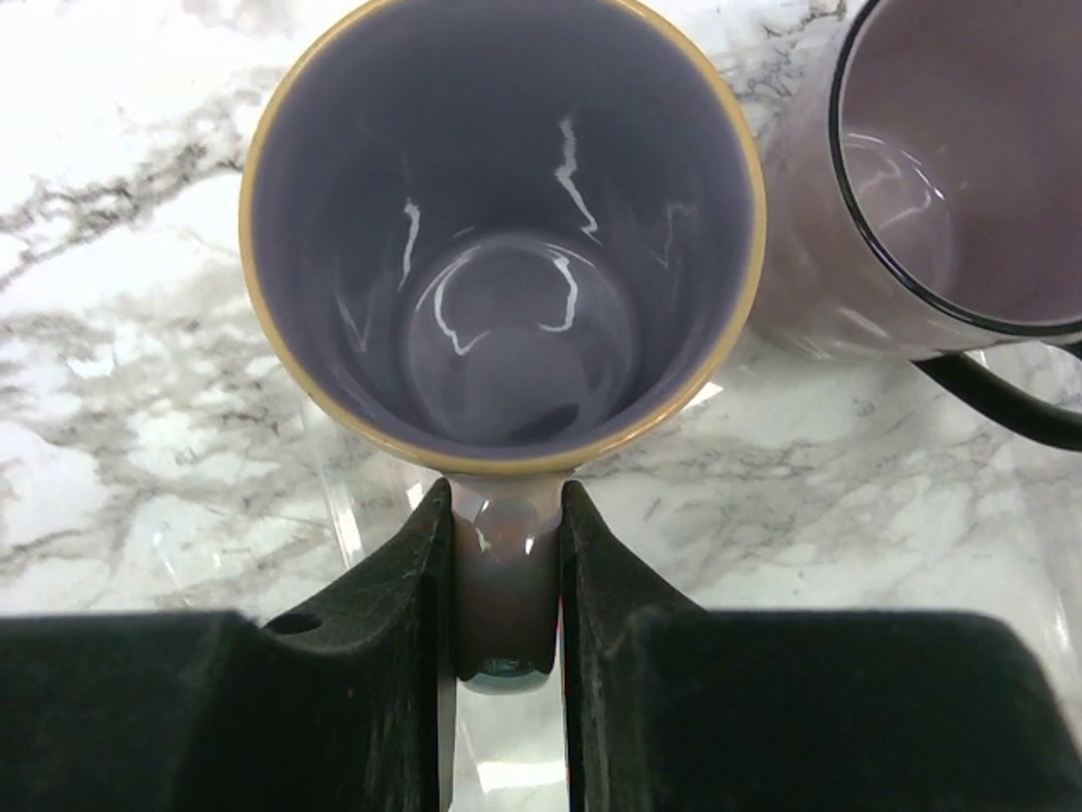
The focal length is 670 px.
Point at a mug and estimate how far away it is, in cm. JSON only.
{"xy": [504, 198], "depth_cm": 14.7}
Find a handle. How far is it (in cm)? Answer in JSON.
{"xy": [1054, 427], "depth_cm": 19.2}
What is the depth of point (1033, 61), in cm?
16.2
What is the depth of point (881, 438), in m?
0.228
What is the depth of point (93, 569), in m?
0.219
